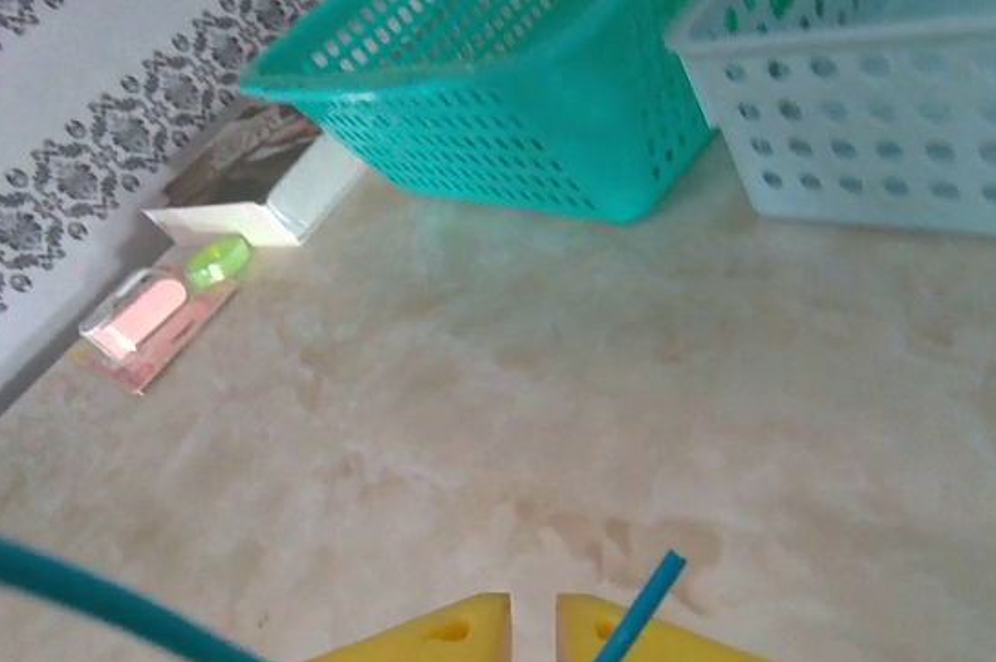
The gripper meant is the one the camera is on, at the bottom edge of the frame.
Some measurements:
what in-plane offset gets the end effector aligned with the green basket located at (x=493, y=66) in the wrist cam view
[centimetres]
left: 1.3 centimetres, up: 5.6 centimetres
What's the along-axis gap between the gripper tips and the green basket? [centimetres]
about 18.5 centimetres
